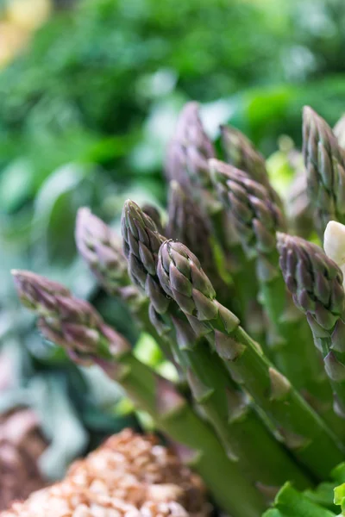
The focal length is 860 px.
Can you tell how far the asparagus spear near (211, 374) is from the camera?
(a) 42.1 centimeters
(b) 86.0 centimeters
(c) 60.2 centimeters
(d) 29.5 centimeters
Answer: d
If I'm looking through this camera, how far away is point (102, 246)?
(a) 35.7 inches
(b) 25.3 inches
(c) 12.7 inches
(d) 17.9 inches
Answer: c
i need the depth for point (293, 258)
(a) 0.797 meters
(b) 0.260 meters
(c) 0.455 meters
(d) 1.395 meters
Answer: b
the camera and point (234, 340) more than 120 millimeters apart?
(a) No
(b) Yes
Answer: b
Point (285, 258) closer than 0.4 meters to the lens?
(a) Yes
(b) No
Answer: a
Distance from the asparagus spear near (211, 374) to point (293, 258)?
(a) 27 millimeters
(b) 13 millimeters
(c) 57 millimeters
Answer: c
